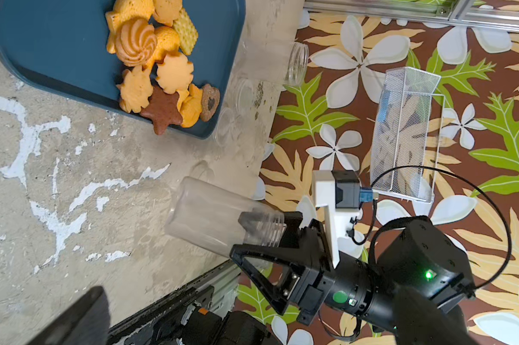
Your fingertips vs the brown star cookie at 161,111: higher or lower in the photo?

Lower.

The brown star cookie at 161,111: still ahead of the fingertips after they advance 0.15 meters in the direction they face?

Yep.

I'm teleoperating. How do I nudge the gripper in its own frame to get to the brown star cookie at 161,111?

9.9 centimeters left; 2.6 centimeters down; 23.3 centimeters forward.

